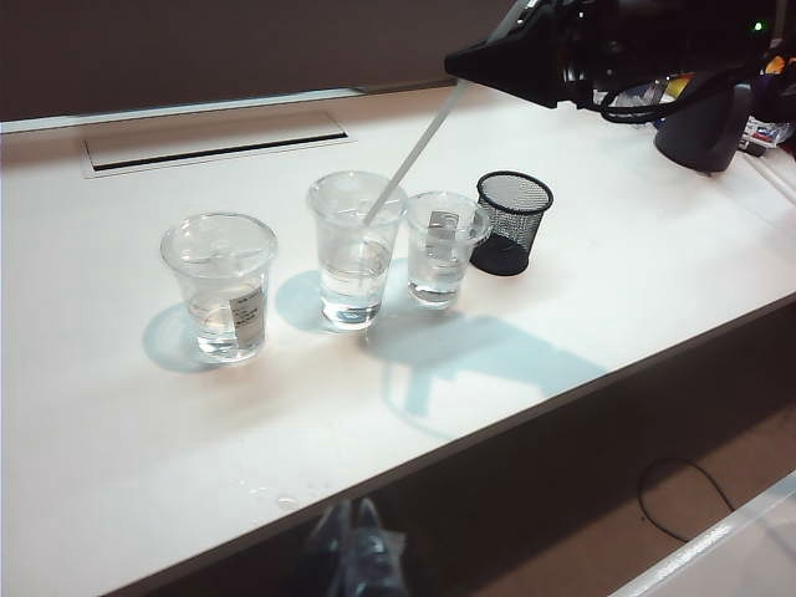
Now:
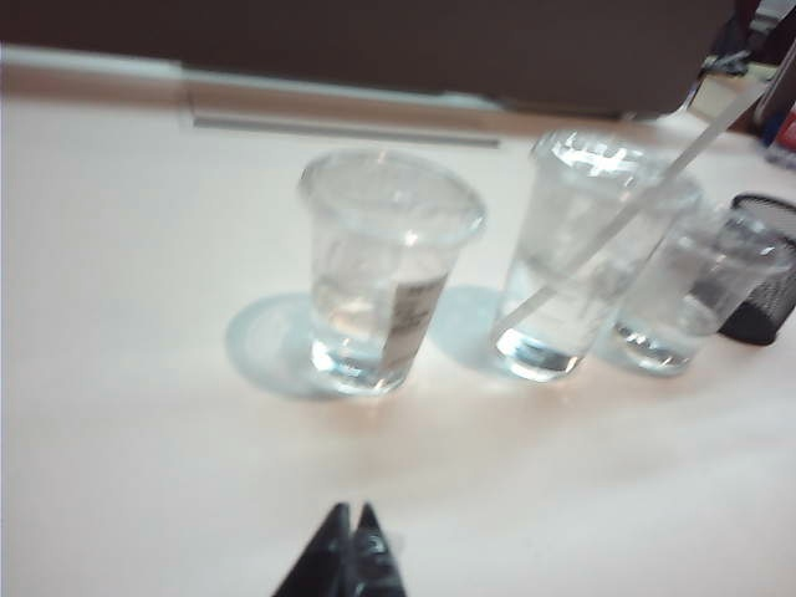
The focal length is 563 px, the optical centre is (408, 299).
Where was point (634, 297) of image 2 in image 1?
[409, 265]
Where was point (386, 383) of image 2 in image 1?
[246, 352]
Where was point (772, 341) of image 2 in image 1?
[524, 269]
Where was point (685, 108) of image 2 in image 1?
hidden
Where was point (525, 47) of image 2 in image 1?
[357, 46]
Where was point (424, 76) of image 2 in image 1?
[278, 84]
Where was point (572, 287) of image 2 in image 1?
[346, 275]
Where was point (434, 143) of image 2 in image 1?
[291, 147]
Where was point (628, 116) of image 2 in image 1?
[464, 79]
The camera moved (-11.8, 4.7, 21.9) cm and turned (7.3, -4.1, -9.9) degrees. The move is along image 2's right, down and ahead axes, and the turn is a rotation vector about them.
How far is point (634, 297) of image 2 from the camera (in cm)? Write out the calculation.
In image 1: (409, 265)
Lens distortion: small
Corrected for the turn = (409, 265) rotated by (-7.3, 4.1, 9.9) degrees = (449, 341)
Parallax in x = 449 - 634 = -185 px
Pixels from centre = 449 - 408 = 41 px
Depth = (focal length · move right - pixels from centre · move ahead) / parallax = (563 · (-11.8) - 41 · 21.9) / (-185) = (-6643.4 - 897.9) / (-185) = -7541.3 / (-185) = 40.8 cm
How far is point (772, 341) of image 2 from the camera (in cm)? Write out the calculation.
In image 1: (524, 269)
Lens distortion: small
Corrected for the turn = (524, 269) rotated by (-7.3, 4.1, 9.9) degrees = (564, 365)
Parallax in x = 564 - 772 = -208 px
Pixels from centre = 564 - 408 = 156 px
Depth = (focal length · move right - pixels from centre · move ahead) / parallax = (563 · (-11.8) - 156 · 21.9) / (-208) = (-6643.4 - 3416.4) / (-208) = -10059.8 / (-208) = 48.4 cm
